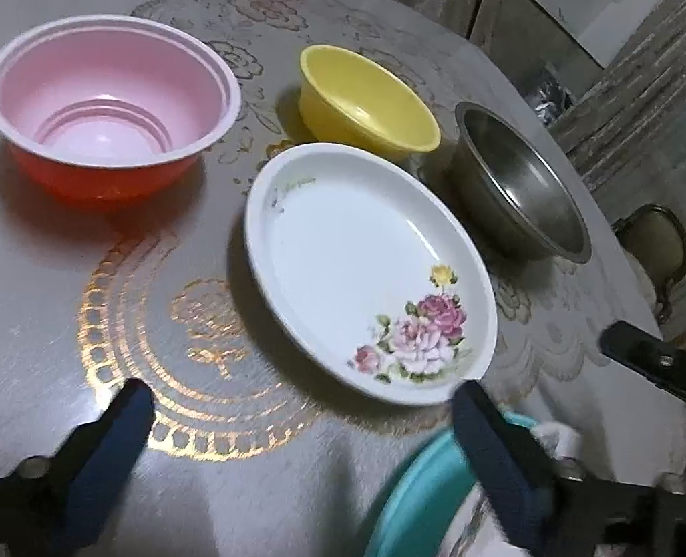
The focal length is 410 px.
[request] Of the spot at (87, 210) and the spot at (48, 437), which one is farther from the camera? Tell me briefly.
[reply] the spot at (87, 210)
[request] I want to know how far the spot at (316, 427) is from the camera. Give it in metres. Answer in a sentence.
[reply] The spot at (316, 427) sits about 0.167 metres away.
[request] How far away does the spot at (135, 220) sit from the point where this was shot in metres? Tell me briefly.
[reply] Looks like 0.170 metres.
[request] Which has the lower depth value, the spot at (274, 59) or the spot at (596, 24)? Answer in a sentence.
[reply] The nearer one is the spot at (274, 59).
[request] Work out how far the spot at (238, 45) is from the camera's viewpoint. Give it in metres. Tell me briefly.
[reply] 0.296 metres.
[request] How far is it from the spot at (238, 45) over to the spot at (596, 24) in metres? Answer in a sentence.
[reply] I get 3.065 metres.
